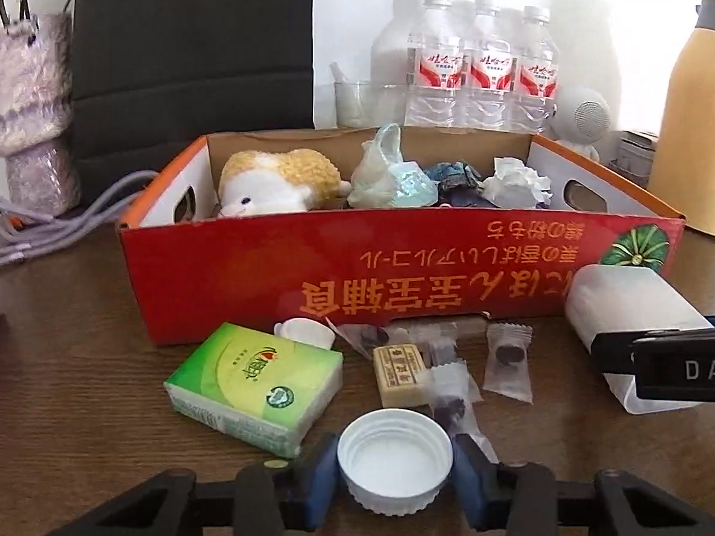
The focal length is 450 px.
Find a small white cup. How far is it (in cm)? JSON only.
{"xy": [302, 332], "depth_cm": 21.5}
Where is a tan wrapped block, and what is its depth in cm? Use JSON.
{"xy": [400, 374], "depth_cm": 19.8}
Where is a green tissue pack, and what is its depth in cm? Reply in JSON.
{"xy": [254, 385], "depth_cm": 17.4}
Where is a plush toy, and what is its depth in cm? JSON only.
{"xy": [272, 179], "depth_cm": 30.6}
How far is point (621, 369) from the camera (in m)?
0.181
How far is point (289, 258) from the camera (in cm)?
20.2
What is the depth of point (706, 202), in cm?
41.5
